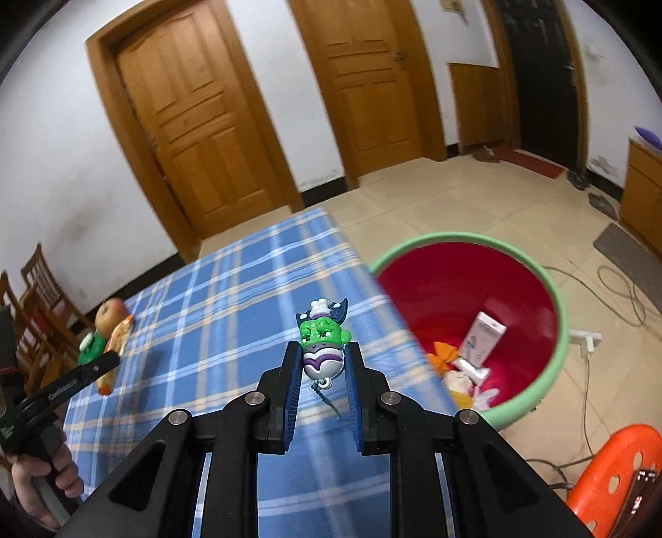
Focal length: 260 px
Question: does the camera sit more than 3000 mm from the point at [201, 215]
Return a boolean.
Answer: False

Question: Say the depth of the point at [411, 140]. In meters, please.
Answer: Around 1.914 m.

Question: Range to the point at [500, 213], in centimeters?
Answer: Around 115.5 cm.

